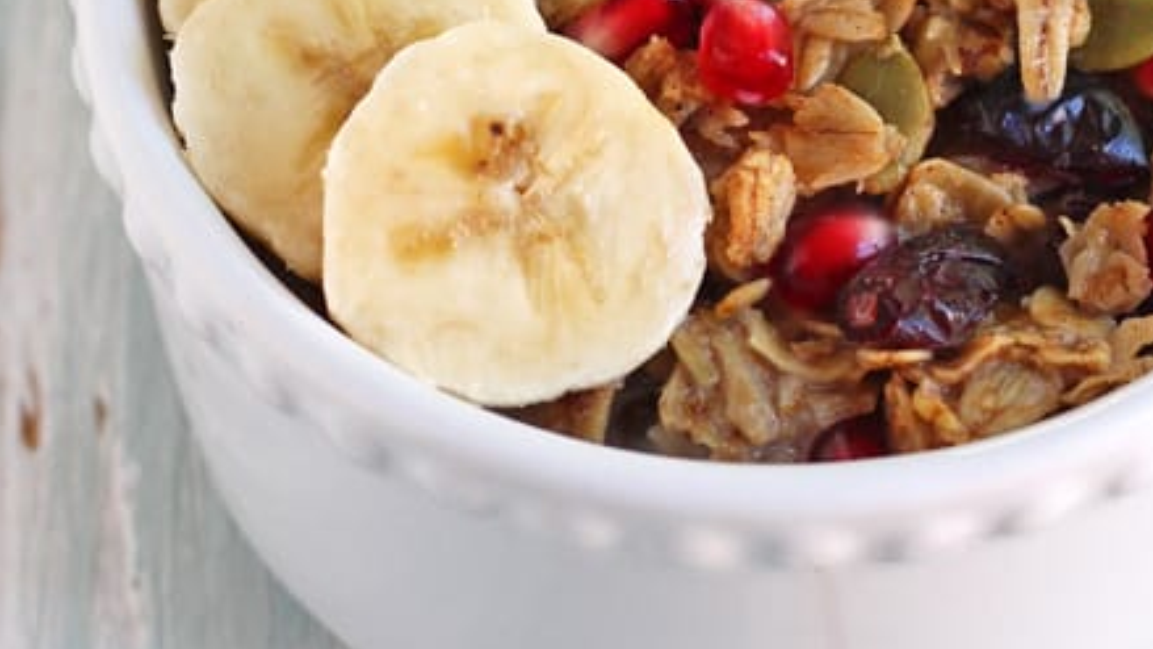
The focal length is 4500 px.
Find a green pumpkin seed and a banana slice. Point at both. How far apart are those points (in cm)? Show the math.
Green pumpkin seed: pixel (894, 106), depth ~ 36.2 cm
Banana slice: pixel (510, 216), depth ~ 34.6 cm
Difference in the image plane ~ 3.1 cm
Depth difference = 36.2 - 34.6 = 1.6 cm
Distance = sqrt(difference in the image plane**2 + depth difference**2) = sqrt(3.1**2 + 1.6**2) = 3.5 cm
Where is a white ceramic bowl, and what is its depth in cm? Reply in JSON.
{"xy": [697, 539], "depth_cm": 33.3}
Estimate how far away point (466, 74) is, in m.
0.348
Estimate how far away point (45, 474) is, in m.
0.392
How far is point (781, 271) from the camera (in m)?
0.353
